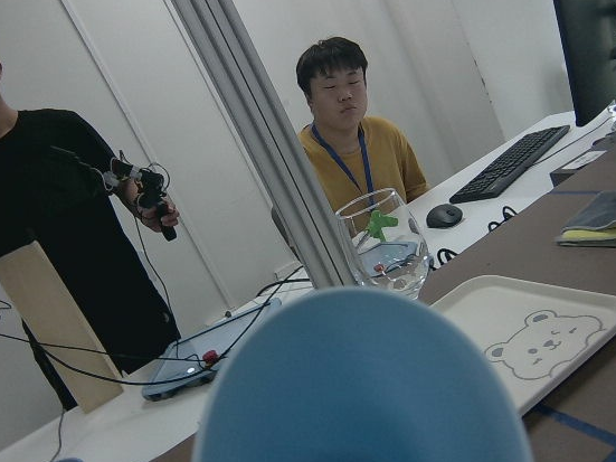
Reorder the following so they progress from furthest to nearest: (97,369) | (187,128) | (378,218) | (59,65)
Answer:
(187,128) → (59,65) → (97,369) → (378,218)

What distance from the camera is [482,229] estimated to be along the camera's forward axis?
1088 millimetres

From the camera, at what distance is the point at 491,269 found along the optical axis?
688mm

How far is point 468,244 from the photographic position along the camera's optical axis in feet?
3.473

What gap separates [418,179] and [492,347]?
48.55 inches

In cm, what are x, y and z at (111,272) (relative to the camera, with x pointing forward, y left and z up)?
(146.7, 55.4, -11.6)

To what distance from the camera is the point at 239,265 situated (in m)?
2.556

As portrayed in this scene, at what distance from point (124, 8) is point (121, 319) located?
4.839 feet

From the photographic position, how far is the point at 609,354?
445 millimetres

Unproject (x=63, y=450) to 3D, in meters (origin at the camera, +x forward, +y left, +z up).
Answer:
(1.020, 0.480, -0.430)

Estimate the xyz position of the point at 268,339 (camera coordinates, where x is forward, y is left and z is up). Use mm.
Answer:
(176, 13, -37)

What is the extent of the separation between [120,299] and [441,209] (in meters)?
0.917

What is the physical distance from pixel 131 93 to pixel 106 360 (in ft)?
4.860

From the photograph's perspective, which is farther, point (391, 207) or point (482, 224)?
point (482, 224)

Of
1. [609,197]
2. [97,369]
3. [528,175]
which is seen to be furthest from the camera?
[528,175]

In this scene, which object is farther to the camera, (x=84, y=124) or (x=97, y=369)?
(x=84, y=124)

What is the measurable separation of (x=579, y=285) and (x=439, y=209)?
69.1 centimetres

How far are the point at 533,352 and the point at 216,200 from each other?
2.115m

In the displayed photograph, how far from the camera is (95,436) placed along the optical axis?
100.5cm

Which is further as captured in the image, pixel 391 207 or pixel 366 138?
pixel 366 138

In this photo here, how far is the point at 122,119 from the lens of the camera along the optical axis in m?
2.283

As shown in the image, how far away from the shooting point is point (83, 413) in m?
1.159

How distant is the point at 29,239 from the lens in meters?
1.104
